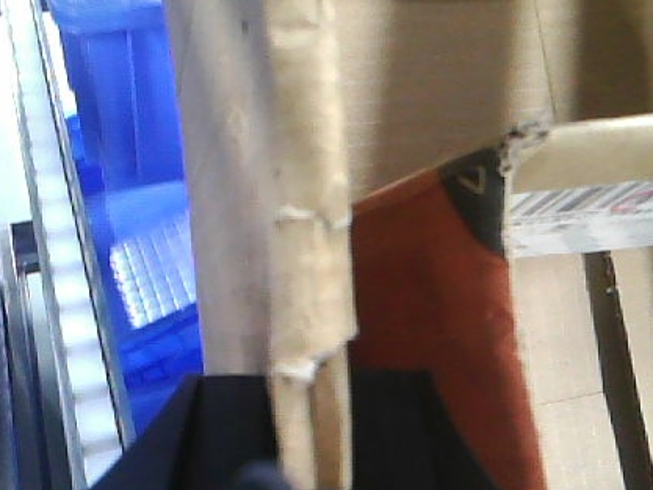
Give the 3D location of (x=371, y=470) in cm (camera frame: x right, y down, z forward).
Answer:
(0.5, 2.5, 8.8)

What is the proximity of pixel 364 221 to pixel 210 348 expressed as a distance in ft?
0.167

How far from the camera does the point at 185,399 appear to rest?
10.0cm

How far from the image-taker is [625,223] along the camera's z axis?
0.223m

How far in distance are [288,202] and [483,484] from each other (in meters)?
0.038

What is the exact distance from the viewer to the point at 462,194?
12.3cm

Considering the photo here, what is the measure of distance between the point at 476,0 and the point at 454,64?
0.103 feet

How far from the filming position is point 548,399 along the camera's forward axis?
1.010 ft

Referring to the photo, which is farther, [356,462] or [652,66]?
[652,66]

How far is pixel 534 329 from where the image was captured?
0.308 meters

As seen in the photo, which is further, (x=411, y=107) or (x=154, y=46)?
(x=154, y=46)

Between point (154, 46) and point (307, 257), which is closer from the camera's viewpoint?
point (307, 257)

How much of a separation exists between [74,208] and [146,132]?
8.0cm

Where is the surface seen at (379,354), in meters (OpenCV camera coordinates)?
(0.010, 0.021, 0.152)

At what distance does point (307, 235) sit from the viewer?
0.089 m

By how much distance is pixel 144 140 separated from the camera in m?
0.602

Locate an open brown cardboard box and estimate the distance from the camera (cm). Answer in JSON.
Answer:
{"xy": [263, 94], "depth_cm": 9.7}

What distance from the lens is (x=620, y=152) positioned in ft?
0.439
